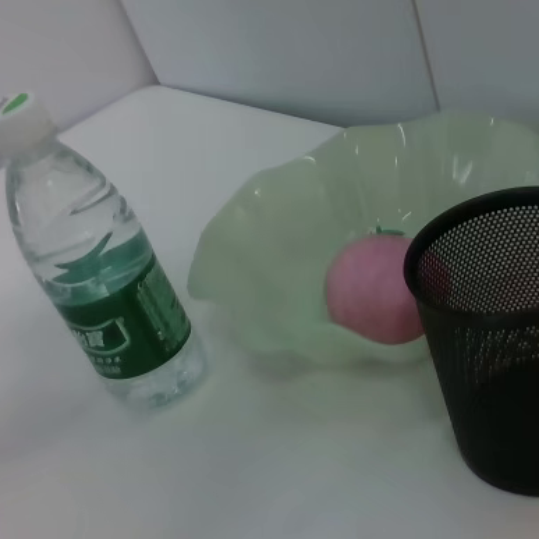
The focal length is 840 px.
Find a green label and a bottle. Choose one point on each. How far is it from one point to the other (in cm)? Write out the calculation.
Green label: at (130, 330), depth ~ 44.1 cm
Bottle: at (84, 244), depth ~ 41.5 cm
Offset in the image plane ~ 4.5 cm
Depth offset = 44.1 - 41.5 = 2.6 cm
Straight-line distance = sqrt(offset in the image plane**2 + depth offset**2) = sqrt(4.5**2 + 2.6**2) = 5.2 cm
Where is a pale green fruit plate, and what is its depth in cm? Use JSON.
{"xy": [378, 177], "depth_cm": 54.6}
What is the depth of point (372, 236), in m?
0.443
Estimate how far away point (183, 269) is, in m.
0.593
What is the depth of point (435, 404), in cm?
41.9
